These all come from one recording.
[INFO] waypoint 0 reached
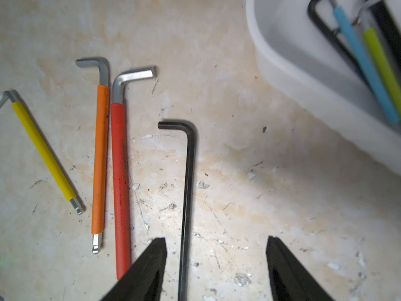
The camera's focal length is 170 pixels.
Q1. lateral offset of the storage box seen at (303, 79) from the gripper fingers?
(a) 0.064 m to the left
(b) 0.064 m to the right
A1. b

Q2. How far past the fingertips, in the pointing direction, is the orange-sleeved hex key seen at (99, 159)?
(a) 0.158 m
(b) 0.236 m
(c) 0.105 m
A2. c

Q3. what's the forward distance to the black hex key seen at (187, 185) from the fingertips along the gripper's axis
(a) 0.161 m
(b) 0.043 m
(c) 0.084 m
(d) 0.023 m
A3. c

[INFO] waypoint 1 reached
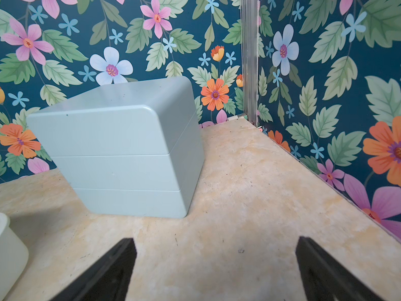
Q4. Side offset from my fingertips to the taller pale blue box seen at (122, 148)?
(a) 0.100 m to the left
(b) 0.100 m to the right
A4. a

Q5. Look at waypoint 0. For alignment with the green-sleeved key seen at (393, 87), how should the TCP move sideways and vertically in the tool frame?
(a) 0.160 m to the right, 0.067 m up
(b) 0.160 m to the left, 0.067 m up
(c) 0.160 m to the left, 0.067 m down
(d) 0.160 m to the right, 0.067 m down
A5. a

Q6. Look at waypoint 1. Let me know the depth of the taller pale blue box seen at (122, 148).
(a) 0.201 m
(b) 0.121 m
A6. a

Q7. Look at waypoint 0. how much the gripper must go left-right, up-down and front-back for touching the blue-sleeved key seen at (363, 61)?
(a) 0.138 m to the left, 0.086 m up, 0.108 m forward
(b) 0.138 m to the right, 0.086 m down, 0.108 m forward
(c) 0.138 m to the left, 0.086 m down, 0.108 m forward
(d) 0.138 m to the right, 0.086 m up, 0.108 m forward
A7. d

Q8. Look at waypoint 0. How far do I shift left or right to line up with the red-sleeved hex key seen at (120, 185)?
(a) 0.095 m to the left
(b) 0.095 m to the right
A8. a

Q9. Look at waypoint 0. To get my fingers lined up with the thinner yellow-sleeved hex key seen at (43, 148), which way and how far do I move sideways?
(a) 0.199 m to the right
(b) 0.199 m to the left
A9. b

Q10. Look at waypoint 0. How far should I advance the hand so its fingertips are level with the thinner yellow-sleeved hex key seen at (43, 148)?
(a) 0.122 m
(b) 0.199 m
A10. a

